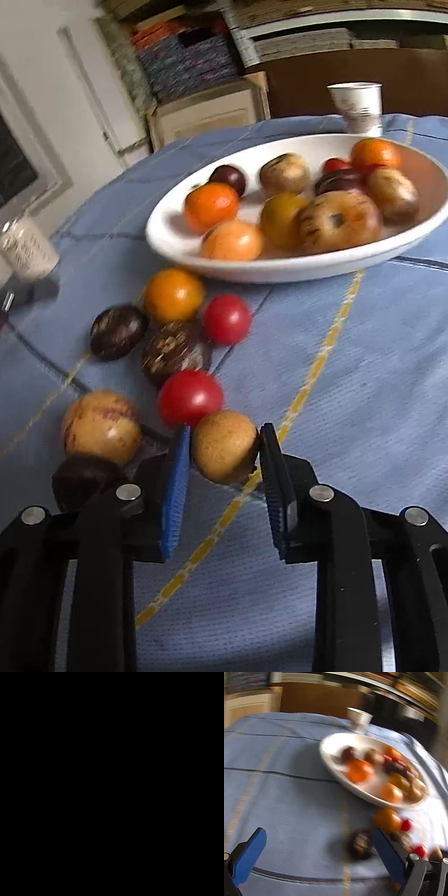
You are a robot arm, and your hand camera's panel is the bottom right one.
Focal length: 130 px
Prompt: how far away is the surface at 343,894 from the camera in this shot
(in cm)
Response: 11.3

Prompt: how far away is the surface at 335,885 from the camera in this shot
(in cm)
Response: 12.0

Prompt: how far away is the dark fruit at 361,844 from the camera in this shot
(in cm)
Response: 14.8

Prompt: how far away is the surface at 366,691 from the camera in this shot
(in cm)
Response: 112.6

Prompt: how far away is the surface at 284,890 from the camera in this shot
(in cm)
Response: 10.1

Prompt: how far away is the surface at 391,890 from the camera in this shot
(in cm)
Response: 12.2

